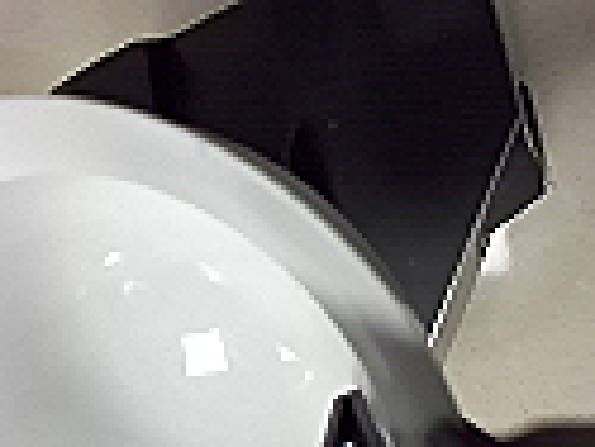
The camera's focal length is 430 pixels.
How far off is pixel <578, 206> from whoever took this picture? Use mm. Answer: Its depth is about 617 mm.
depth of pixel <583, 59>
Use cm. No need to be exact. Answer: About 59 cm from the camera.
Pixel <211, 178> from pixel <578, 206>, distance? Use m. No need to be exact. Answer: Just about 0.66 m.
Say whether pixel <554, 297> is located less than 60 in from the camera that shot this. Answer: yes
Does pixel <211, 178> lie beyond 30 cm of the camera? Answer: no
